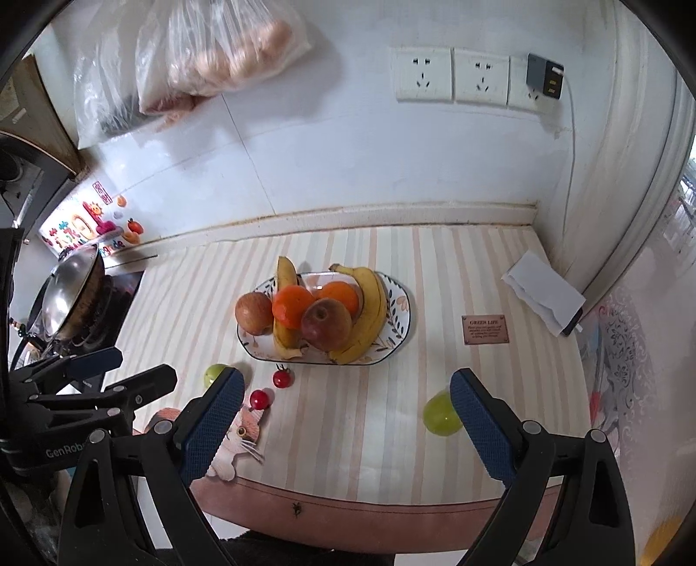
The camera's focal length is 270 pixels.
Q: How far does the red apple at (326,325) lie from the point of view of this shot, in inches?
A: about 13in
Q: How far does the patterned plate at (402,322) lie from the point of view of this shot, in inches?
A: about 15in
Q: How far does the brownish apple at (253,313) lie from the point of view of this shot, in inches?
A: about 15in
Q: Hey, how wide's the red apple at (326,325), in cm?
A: about 6cm
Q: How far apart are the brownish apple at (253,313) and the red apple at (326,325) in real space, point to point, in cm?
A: about 13cm
